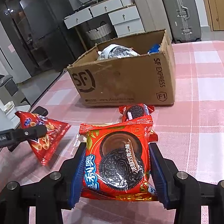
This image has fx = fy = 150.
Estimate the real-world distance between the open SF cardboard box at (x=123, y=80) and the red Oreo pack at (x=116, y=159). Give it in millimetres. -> 217 millimetres
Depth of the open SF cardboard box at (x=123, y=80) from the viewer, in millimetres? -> 295 millimetres
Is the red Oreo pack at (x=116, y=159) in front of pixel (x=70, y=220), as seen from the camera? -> yep
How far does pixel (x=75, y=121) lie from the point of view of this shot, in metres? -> 0.390 metres
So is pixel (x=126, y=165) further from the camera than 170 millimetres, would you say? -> nope
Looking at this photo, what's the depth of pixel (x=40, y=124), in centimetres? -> 25.3 centimetres
